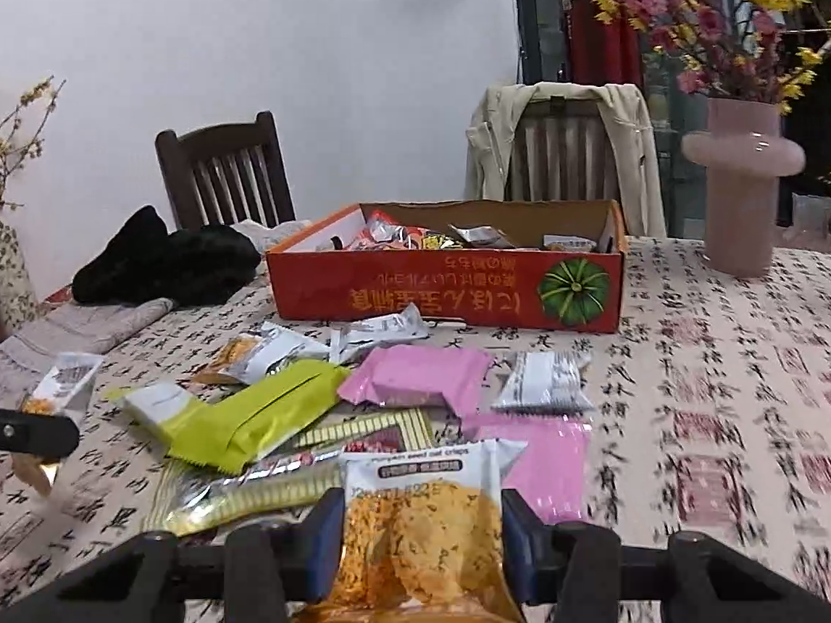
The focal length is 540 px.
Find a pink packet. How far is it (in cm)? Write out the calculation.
Location: (398, 376)
Edge pixels: (357, 368), (482, 385)
Size in the image = sqrt((482 - 357)^2 + (385 - 368)^2) = 126 px
Actual size ≈ 8.7 cm
Depth = focal length * actual size / size in the image = 540 * 8.7 / 126 = 37.3 cm
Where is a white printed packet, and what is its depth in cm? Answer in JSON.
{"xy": [543, 382], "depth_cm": 30.9}
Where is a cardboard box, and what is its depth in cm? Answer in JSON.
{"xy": [318, 281], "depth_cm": 48.4}
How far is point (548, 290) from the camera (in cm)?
42.3
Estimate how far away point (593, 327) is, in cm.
42.7
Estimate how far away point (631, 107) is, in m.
1.176
